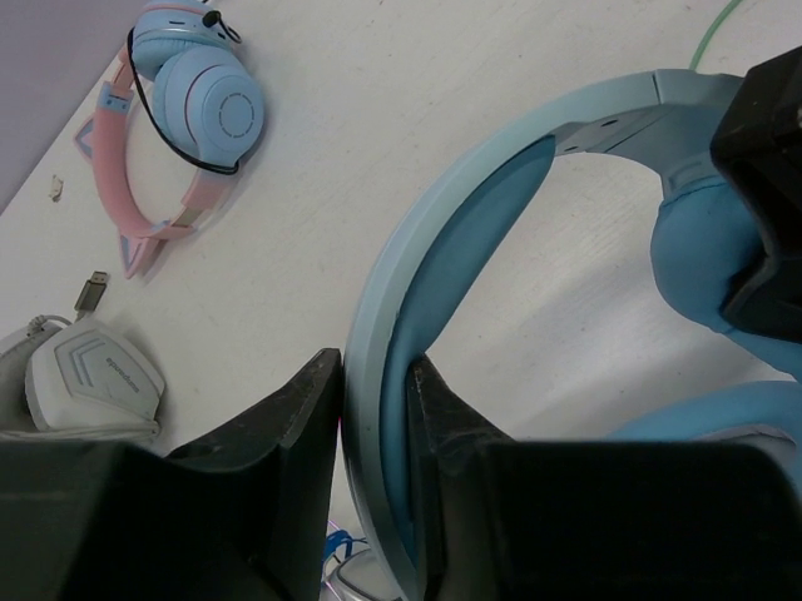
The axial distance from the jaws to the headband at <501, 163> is 2.0 centimetres.
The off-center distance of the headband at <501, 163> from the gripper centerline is 3.2 centimetres right.
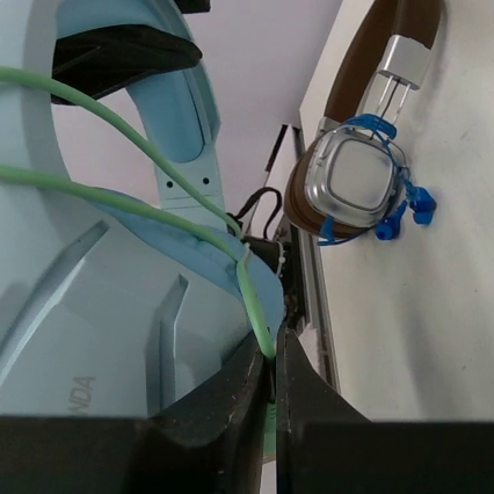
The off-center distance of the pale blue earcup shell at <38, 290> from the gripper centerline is 5.6 centimetres left.
